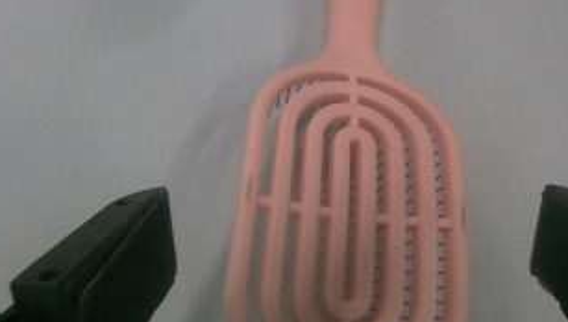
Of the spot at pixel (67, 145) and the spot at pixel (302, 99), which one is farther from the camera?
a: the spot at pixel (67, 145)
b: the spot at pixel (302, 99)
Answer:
a
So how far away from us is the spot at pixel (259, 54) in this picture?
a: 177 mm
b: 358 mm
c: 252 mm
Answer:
a
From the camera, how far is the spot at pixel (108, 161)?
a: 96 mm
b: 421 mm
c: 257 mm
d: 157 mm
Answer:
d
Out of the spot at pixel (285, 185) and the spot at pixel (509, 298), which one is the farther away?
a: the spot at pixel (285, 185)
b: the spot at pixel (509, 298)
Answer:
b
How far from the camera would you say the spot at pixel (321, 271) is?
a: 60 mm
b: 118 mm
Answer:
b
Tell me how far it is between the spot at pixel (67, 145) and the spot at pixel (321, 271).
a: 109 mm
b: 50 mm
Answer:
a
